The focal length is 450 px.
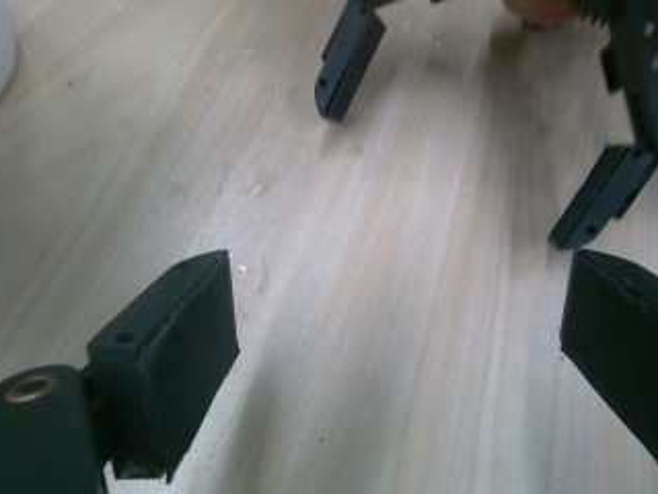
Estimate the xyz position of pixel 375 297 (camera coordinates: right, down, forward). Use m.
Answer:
(0.015, 0.017, 0.146)

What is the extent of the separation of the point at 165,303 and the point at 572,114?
0.20m

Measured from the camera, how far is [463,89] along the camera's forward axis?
0.20 meters

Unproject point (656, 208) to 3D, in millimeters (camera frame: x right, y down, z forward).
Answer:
(136, -16, 175)

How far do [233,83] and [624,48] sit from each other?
5.47 inches

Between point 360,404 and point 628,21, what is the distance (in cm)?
13.7

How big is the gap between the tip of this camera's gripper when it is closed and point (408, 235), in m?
0.05

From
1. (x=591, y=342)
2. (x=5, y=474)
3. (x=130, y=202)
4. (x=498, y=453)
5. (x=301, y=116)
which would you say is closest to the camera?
(x=5, y=474)

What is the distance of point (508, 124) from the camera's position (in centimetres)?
18.8

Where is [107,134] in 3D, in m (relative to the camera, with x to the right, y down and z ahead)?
(-0.079, -0.040, 0.165)

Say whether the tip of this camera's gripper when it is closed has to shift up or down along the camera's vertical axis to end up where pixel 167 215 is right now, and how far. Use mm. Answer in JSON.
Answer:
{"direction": "up", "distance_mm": 18}

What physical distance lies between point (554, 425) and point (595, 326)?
0.07 m

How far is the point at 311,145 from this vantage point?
172mm

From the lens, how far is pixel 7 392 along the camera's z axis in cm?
6.1

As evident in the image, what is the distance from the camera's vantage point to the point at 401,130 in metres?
0.18

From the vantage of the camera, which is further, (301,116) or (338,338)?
(301,116)

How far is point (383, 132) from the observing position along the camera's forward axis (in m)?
0.18

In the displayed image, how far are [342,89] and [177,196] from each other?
0.232ft

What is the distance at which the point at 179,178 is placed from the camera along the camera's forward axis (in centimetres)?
16.0

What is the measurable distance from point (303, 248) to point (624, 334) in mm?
102

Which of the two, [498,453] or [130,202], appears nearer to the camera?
[498,453]

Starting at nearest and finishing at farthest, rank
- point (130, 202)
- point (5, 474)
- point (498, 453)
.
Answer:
point (5, 474), point (498, 453), point (130, 202)

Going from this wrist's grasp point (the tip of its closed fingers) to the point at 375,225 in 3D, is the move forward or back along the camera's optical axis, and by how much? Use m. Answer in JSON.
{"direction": "forward", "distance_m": 0.046}

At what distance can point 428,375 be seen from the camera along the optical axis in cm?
13.6

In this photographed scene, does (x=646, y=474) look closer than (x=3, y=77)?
Yes

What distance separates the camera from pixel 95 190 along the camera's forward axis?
6.08 inches

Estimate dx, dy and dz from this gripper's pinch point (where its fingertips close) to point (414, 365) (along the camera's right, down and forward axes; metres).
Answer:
(0.010, 0.029, 0.024)
